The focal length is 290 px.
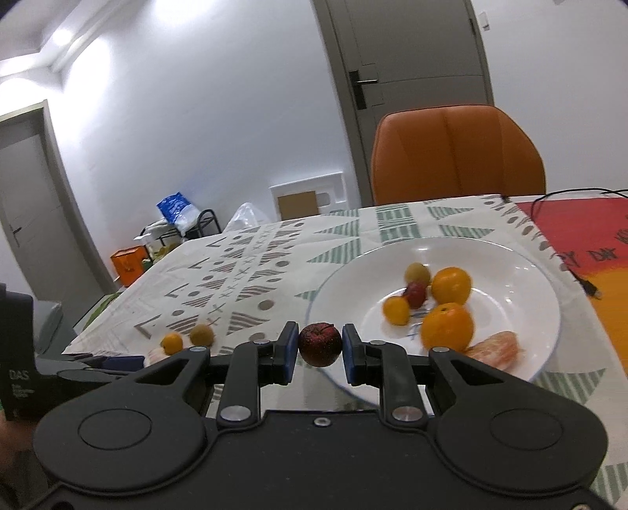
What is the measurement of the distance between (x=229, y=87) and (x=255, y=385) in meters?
1.855

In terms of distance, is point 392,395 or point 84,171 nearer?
point 392,395

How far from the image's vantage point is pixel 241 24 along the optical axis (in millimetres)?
1267

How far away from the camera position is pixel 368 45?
1256 mm

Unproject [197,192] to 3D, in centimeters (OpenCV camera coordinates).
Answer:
(-86.9, -46.6, 187.1)

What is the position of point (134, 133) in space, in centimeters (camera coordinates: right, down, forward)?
(-139.3, -93.3, 170.4)

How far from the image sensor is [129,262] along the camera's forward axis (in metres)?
2.139

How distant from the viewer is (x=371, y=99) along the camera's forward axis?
55.68 inches

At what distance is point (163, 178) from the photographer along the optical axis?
73.09 inches

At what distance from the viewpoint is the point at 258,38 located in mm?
1309

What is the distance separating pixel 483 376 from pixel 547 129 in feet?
4.216

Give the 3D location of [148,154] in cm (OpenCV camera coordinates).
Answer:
(-127.3, -76.4, 177.6)

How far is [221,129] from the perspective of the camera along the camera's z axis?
1630 millimetres

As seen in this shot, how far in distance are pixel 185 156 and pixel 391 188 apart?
164.4 cm

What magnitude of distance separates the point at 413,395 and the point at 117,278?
3.048m

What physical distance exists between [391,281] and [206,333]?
0.646 feet

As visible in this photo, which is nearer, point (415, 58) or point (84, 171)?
point (415, 58)

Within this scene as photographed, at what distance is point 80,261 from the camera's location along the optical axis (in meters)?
2.044

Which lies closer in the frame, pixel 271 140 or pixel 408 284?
pixel 408 284

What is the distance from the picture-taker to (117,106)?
5.250ft

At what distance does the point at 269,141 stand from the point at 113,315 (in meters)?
1.476

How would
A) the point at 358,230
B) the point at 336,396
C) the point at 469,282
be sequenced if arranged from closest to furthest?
the point at 336,396, the point at 469,282, the point at 358,230

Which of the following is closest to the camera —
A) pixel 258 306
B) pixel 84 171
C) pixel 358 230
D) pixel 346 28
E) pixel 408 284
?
pixel 408 284
